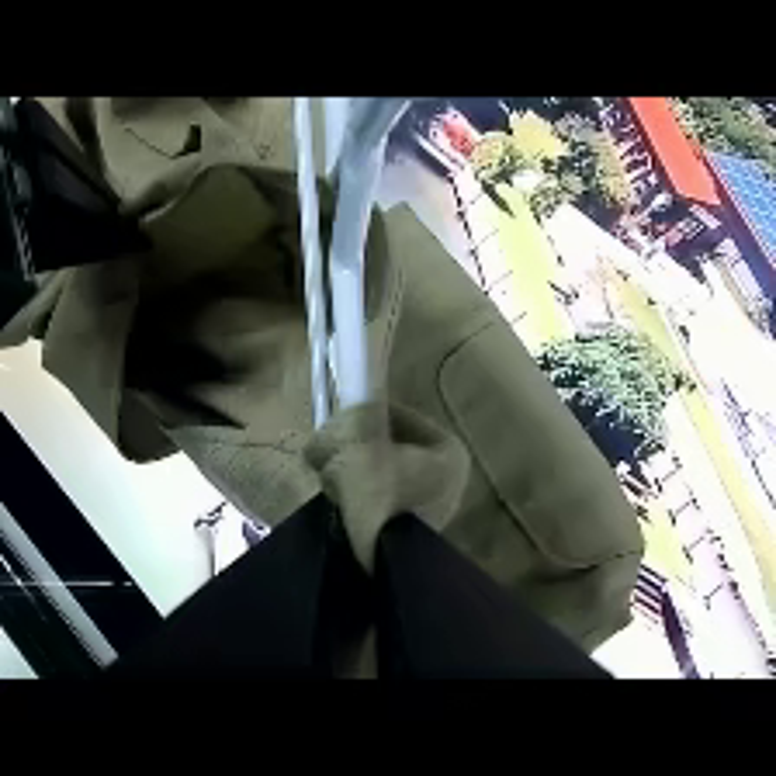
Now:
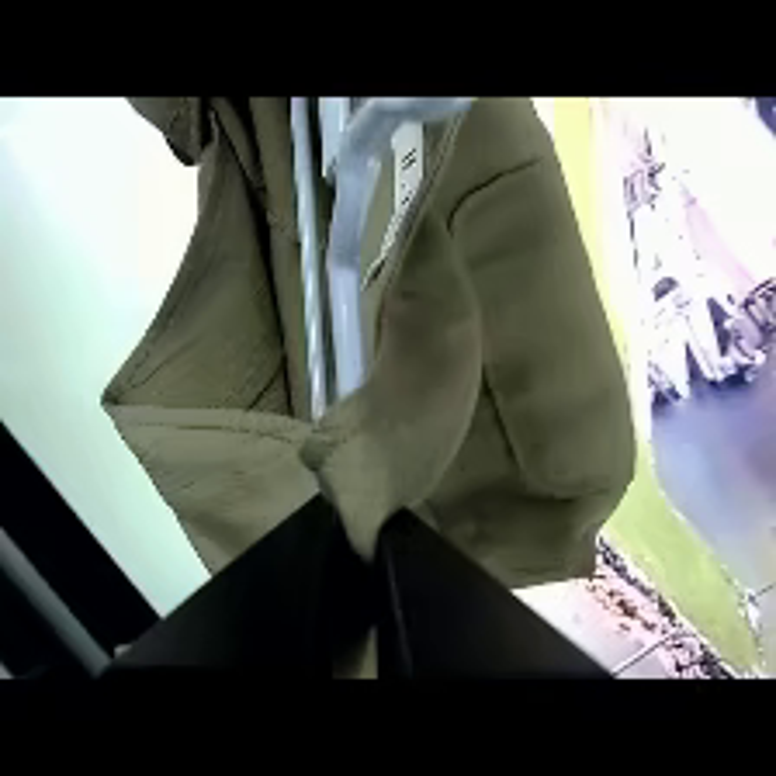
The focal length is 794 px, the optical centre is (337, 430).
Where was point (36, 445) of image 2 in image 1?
[128, 563]
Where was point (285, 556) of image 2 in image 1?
on the gripper
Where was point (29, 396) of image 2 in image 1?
[125, 522]
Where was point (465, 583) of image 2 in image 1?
on the gripper
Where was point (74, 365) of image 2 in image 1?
[163, 495]
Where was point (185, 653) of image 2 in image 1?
on the gripper
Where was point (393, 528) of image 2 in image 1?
on the gripper
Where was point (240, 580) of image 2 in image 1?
on the gripper
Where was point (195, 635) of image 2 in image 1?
on the gripper
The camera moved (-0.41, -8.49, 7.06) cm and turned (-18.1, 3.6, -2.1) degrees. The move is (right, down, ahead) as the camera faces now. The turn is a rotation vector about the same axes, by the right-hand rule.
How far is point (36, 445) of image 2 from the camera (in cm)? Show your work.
Match in image 1: (128, 563)
Lens distortion: small
Corrected for the turn = (128, 563) rotated by (18.1, -3.6, 2.1) degrees = (73, 301)
Shift in y = 301 − 445 = -144 px
Pixels from centre = 301 − 430 = -129 px
Depth = (focal length × move down − pixels from centre × move ahead) / shift = (794 × (-8.49) − (-129) × 7.06) / (-144) = (-6741.06 − (-910.74)) / (-144) = -5830.32 / (-144) = 40.5 cm
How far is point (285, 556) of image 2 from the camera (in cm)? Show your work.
Match in image 1: it moves with the camera, so can't triangulate
Depth by eye ≈ 13.1 cm
